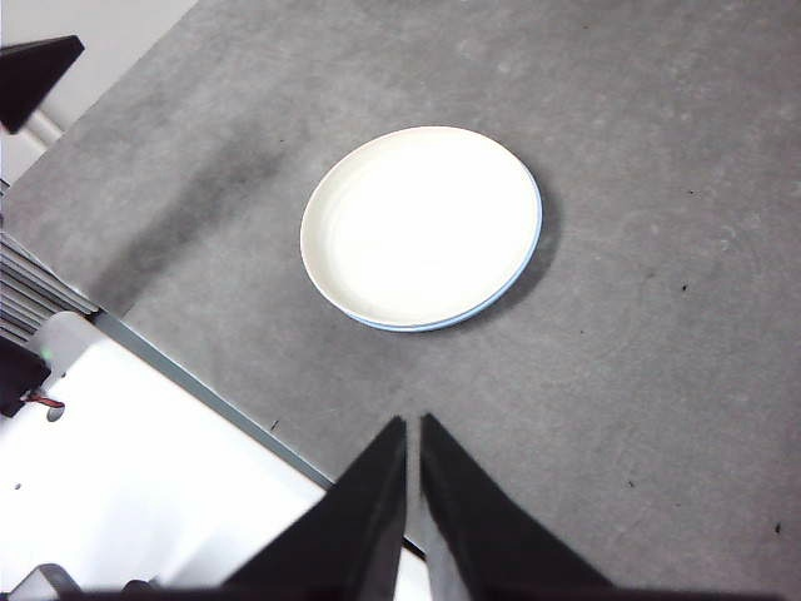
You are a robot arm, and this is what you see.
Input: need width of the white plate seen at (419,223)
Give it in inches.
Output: 7.8 inches
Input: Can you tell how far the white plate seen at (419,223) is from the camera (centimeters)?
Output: 49.7 centimeters
